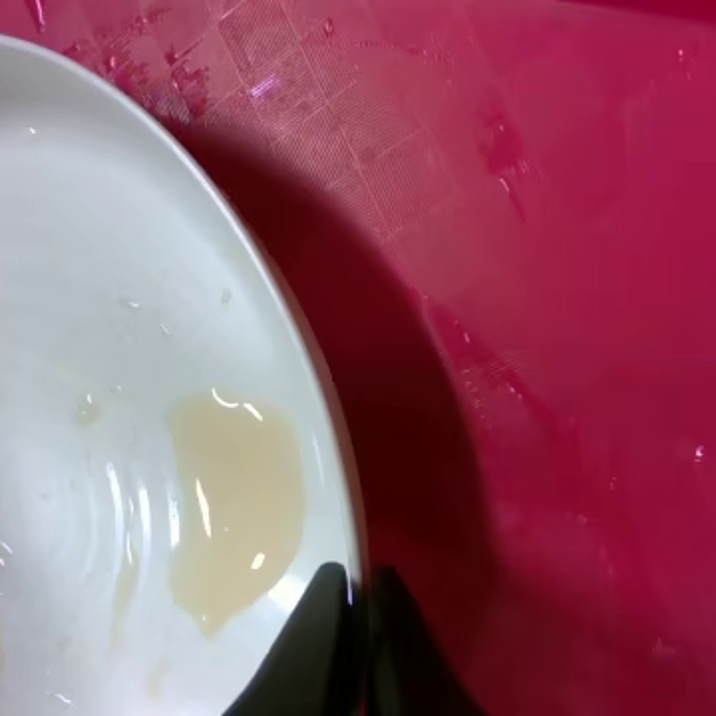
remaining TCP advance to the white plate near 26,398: 4.8 centimetres
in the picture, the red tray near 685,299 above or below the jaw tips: above
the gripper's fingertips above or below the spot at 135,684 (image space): above
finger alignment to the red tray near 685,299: 4.5 centimetres right; 4.1 centimetres up
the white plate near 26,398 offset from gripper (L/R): 7.0 centimetres left
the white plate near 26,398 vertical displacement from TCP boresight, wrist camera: 0.6 centimetres up
